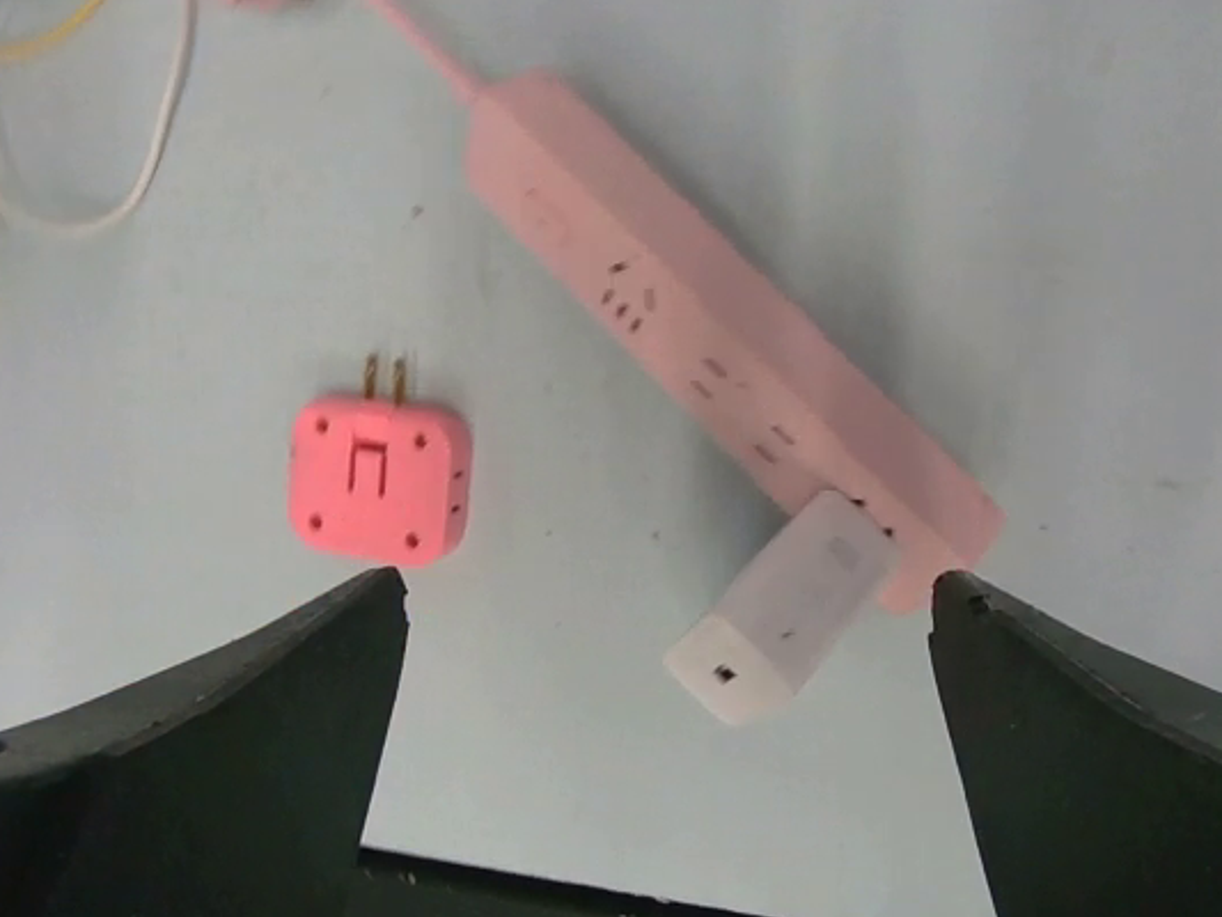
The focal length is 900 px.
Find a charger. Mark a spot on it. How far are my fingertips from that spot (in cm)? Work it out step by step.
Where the fingertips would meet: at (665, 589), depth ~ 14.9 cm
Charger: at (762, 643), depth ~ 23.3 cm
Forward = object depth - fingertip depth = 23.3 - 14.9 = 8.4 cm
Right of the fingertips ~ 2.4 cm
Down from the fingertips ~ 2.3 cm
Straight-line distance = sqrt(forward**2 + right**2 + down**2) = sqrt(8.4**2 + 2.4**2 + 2.3**2) = 9.0 cm
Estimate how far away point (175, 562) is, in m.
0.365
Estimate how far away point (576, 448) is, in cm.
31.7
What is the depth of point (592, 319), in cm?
31.0
